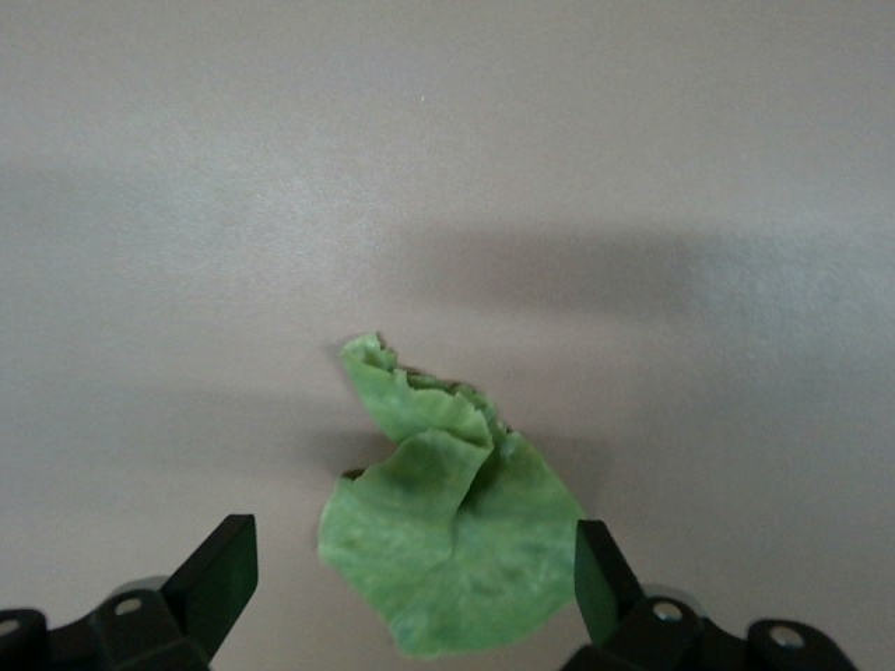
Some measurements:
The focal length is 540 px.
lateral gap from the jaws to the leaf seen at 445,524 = Right: 8 millimetres.
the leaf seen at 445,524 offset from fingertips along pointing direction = 57 millimetres.
